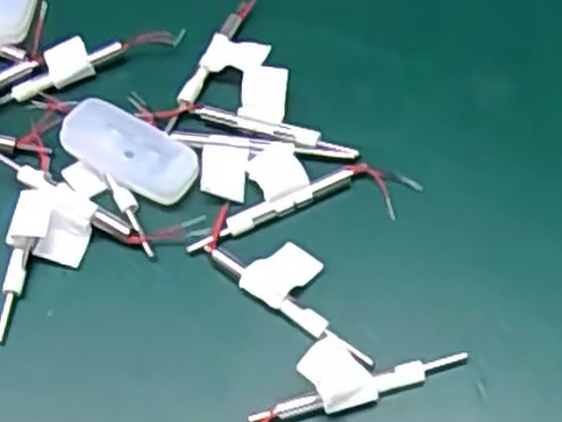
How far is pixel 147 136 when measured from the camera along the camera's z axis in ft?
0.871

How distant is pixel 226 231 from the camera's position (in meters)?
0.254

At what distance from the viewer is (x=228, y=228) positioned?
0.252 metres

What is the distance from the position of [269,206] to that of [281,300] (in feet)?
0.096

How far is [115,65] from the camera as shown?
29.8 cm

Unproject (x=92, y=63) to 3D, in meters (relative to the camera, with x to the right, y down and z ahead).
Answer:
(-0.063, -0.049, 0.293)

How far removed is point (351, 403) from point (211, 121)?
0.100 m

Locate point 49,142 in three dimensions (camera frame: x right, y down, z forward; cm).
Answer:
(-7.1, -2.1, 27.2)

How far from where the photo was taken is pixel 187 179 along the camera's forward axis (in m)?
0.260

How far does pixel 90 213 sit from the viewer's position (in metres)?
0.256

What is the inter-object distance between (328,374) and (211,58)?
0.382 feet

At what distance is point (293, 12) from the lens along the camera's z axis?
293 millimetres

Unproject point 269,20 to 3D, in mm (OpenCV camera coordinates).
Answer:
(-4, -63, 291)

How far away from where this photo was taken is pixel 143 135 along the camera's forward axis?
0.872ft

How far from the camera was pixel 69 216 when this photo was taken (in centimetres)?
25.6
